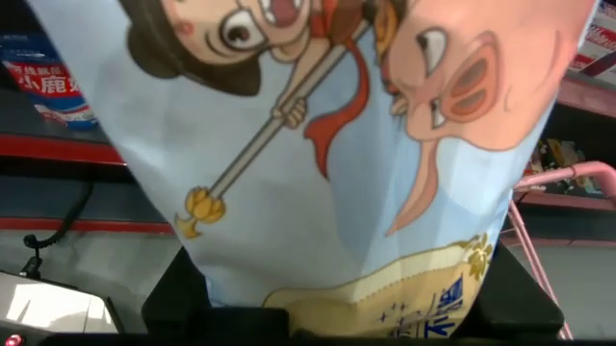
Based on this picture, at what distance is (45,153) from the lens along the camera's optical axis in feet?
1.973

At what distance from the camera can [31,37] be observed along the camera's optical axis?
479 mm

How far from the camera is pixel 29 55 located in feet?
1.634

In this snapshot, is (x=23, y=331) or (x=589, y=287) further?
(x=589, y=287)

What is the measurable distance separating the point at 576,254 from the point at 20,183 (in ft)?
6.969

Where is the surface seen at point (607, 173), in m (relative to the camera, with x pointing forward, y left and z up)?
(0.512, -0.498, -0.002)

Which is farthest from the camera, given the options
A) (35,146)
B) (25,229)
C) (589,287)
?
(589,287)

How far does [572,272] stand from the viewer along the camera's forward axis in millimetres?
1370

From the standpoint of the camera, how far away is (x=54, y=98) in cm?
55.8

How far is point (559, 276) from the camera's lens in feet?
4.391

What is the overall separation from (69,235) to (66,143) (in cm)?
45.3

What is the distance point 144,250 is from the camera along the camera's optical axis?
97.4 centimetres

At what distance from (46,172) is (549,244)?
1923 millimetres

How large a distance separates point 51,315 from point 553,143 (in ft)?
5.425

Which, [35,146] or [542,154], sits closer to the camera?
[35,146]

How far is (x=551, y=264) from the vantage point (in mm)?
1356

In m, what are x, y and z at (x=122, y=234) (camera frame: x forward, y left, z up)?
(0.966, 0.552, -0.191)
